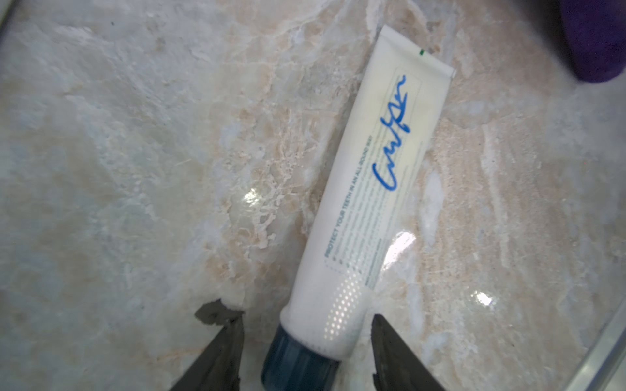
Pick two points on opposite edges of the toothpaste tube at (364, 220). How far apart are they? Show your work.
Real size ≈ 3.7 cm
Edges: (320, 205), (396, 232)
Size in pixels = √((396 - 320)² + (232 - 205)²) = 81 px
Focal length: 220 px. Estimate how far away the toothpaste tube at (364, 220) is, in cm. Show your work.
Depth = focal length × real size / size in pixels = 220 × 3.7 / 81 = 10.0 cm
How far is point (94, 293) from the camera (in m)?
0.090
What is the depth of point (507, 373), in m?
0.116
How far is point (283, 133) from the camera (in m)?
0.110
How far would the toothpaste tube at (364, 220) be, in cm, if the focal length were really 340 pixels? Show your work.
Depth = focal length × real size / size in pixels = 340 × 3.7 / 81 = 15.5 cm
